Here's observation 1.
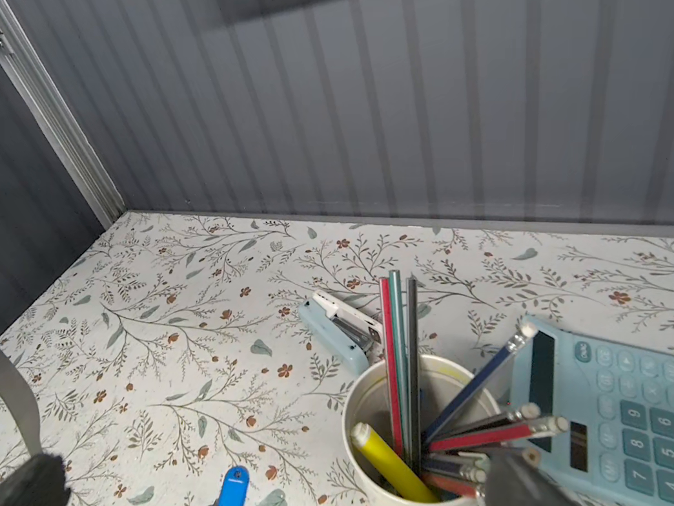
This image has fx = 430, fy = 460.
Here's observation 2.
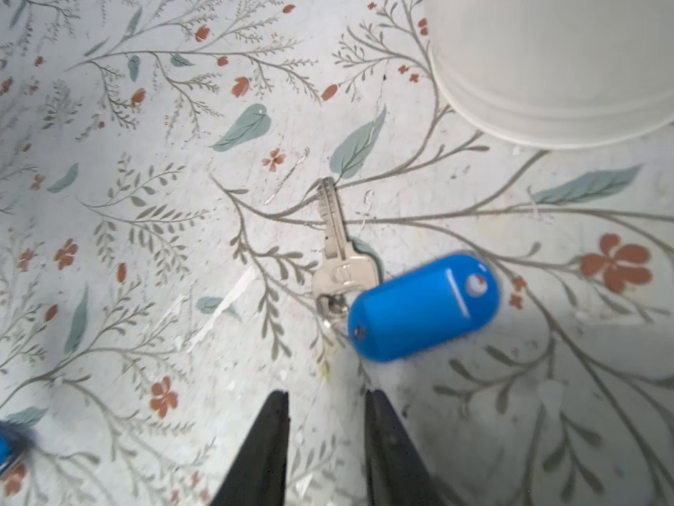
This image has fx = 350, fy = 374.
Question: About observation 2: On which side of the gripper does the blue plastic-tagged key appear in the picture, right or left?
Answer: right

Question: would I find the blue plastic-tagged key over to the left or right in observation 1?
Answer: left

